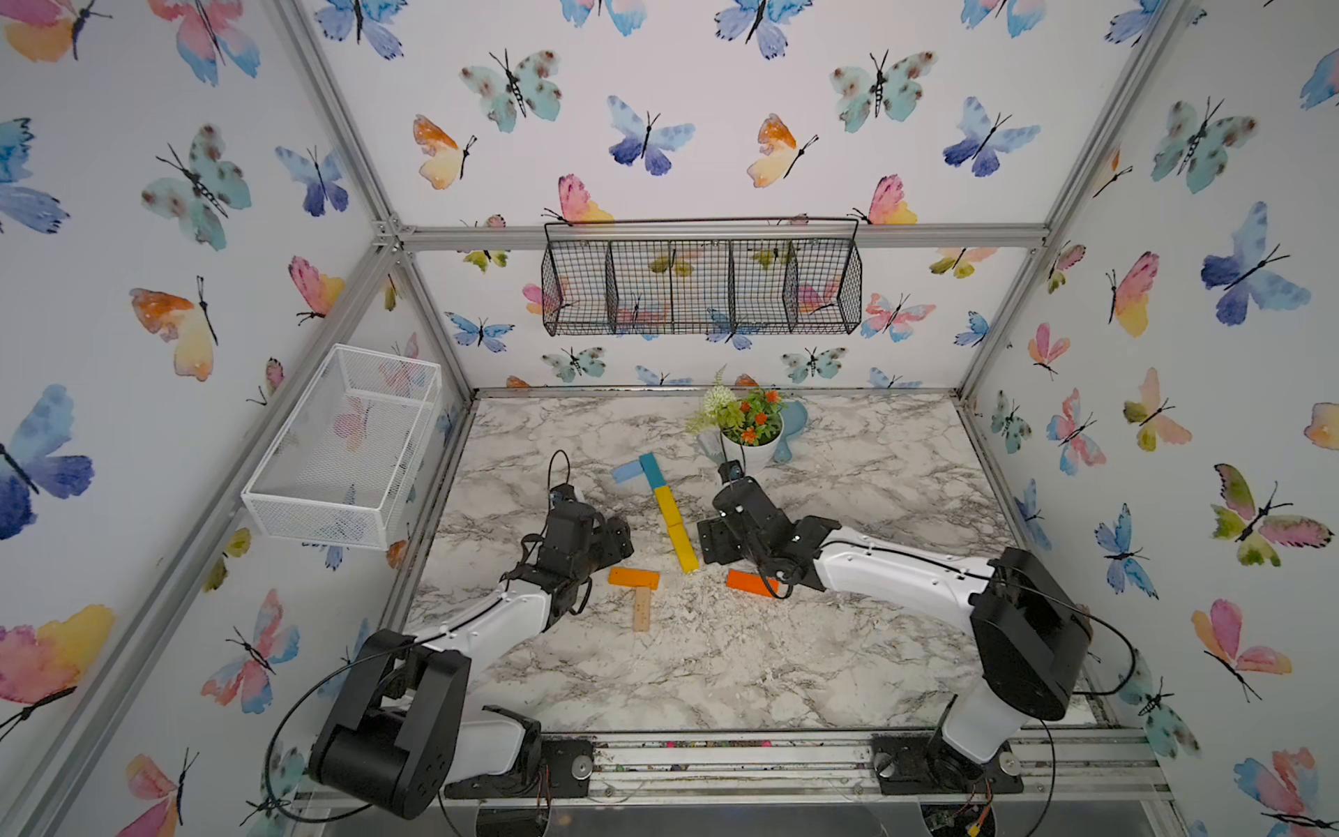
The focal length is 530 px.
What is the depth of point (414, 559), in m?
1.02
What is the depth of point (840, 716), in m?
0.81
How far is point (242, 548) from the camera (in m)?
0.67
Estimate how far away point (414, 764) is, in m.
0.41
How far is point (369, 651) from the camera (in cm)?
44.8
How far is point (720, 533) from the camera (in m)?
0.78
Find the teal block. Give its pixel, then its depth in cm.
(648, 461), 111.1 cm
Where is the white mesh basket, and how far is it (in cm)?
(356, 435), 89.3 cm
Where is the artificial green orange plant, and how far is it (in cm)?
(751, 418), 98.3 cm
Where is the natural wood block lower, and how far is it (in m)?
(641, 593), 0.916 m
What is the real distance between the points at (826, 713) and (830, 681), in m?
0.05
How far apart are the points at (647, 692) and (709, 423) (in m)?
0.48
